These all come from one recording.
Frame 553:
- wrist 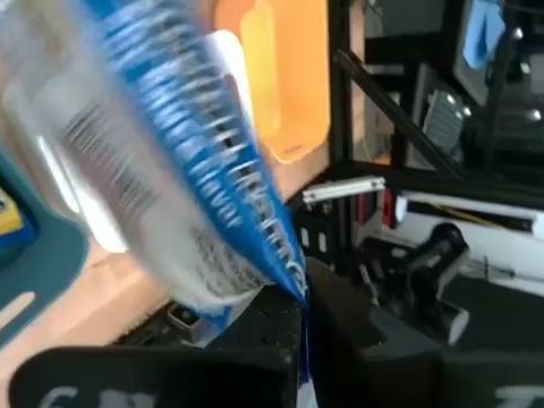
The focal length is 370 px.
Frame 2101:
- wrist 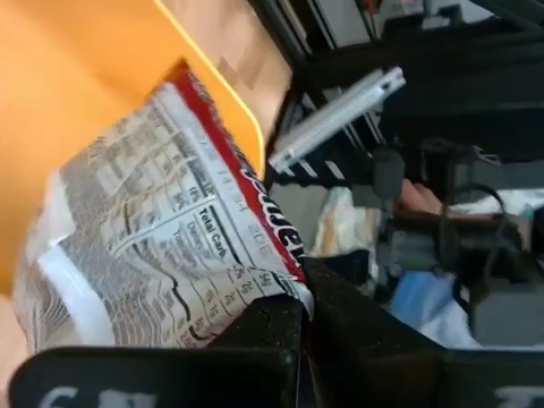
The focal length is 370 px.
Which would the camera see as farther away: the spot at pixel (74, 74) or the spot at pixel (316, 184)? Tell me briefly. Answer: Farther: the spot at pixel (316, 184)
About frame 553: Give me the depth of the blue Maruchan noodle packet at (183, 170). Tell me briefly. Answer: Roughly 3.3 inches from the viewpoint.
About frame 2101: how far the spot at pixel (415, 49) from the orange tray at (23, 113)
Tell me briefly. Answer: approx 12.6 inches
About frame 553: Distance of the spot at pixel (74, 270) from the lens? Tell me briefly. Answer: It's 10.9 inches away.
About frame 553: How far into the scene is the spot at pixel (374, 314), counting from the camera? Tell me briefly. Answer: 2.8 inches, roughly.
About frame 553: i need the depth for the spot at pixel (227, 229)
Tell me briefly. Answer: About 3.4 inches from the camera.
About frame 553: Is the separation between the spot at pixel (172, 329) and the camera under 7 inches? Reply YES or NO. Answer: NO
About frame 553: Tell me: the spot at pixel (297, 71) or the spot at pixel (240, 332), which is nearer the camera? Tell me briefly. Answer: Pretty sure it's the spot at pixel (240, 332).
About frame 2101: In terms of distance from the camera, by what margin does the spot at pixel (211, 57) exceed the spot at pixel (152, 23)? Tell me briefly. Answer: It's 4.9 inches deeper.
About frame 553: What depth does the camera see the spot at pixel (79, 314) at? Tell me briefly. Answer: Roughly 14.1 inches.
